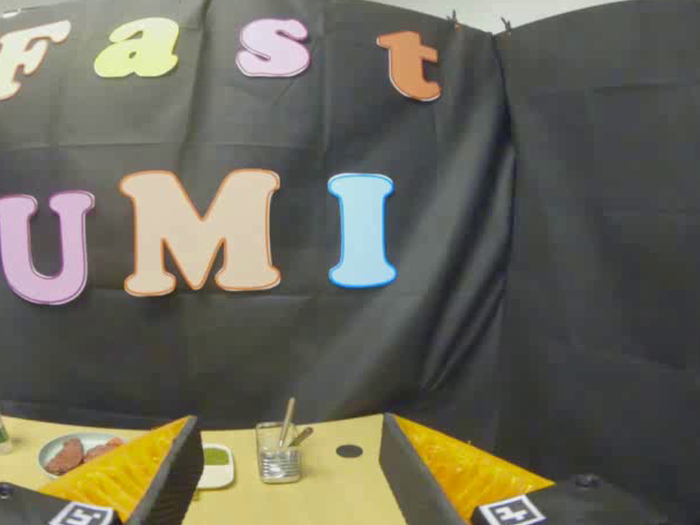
The distance from the camera to pixel 73,261 is 703 mm.
The straight-line distance between pixel 268,289 and pixel 73,261 is 475 mm.
Between pixel 491,23 and pixel 352,373, the one more in the foreground is pixel 352,373.
The camera sees pixel 268,289 at a depth of 851 mm.
Going straight from pixel 520,53 to pixel 491,23 covers 255 mm.
